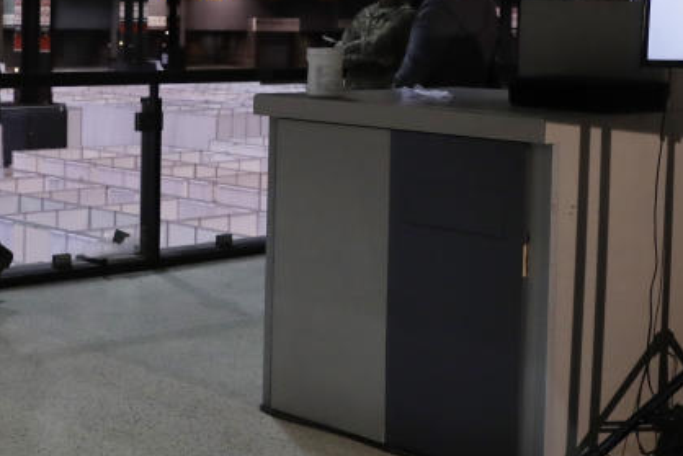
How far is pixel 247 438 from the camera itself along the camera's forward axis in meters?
4.07

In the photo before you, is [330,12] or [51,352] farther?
[330,12]

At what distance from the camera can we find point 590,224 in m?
3.60

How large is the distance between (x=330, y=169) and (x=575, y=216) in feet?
2.53

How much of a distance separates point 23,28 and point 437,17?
647 inches

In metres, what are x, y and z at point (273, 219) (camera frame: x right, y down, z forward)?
(-0.20, -0.02, 4.22)

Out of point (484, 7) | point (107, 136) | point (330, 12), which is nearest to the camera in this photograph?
point (484, 7)

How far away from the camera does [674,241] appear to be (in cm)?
385

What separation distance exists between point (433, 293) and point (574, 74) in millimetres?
753

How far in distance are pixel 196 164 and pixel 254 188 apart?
1.57ft

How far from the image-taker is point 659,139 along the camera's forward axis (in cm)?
374

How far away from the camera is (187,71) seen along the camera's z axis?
657 centimetres

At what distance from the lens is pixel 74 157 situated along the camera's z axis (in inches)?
269

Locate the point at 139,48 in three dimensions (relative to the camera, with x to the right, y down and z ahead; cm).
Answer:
(-392, -349, 2744)

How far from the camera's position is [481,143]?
3.64m

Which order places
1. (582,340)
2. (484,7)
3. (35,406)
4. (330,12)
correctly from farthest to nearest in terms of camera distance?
(330,12) > (484,7) > (35,406) > (582,340)

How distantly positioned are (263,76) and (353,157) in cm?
304

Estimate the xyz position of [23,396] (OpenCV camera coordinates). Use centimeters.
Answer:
(-99, 53, 441)

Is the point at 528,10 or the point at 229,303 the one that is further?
the point at 229,303

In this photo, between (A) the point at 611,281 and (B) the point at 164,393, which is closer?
(A) the point at 611,281

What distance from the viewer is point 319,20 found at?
4155cm

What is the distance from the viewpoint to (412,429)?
392cm

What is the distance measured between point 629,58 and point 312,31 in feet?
126
